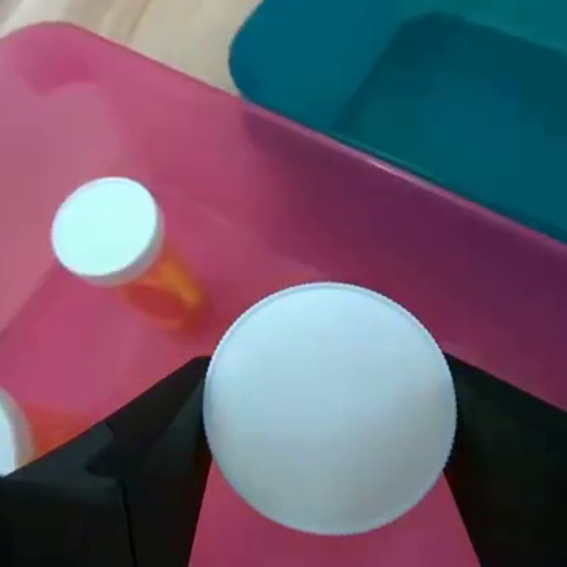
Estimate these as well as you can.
Which is nearer to us in this shot, the small bottle located at (114, 251) or the white cap located at (331, 391)?

The white cap, by the look of it.

Could you tell me whether the small bottle located at (114, 251) would fit into a gap 0.01 m wide?

no

